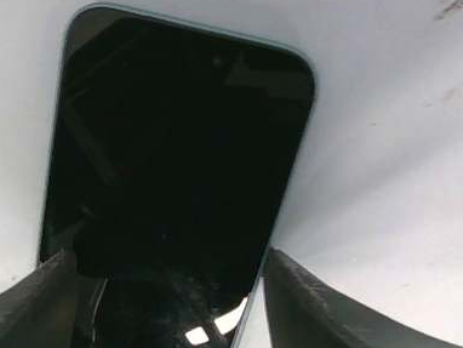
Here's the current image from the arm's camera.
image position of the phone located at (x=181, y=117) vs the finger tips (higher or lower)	higher
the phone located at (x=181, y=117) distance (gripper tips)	4.4 centimetres
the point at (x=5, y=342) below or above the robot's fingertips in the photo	below
